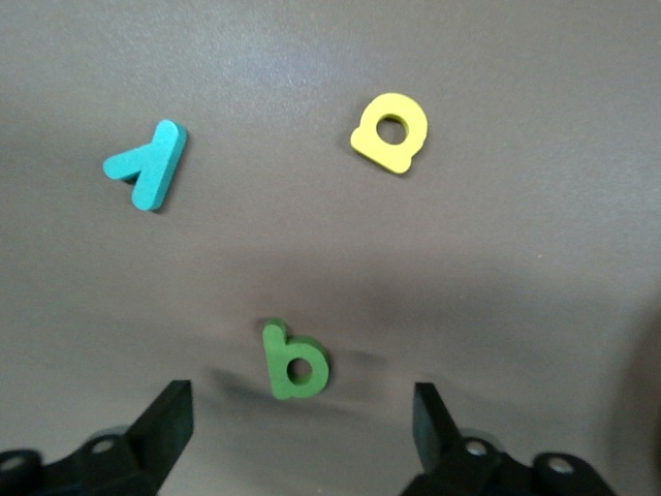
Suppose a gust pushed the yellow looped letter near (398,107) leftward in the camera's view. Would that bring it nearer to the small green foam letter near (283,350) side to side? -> yes
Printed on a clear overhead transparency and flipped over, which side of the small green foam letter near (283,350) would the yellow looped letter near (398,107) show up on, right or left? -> left
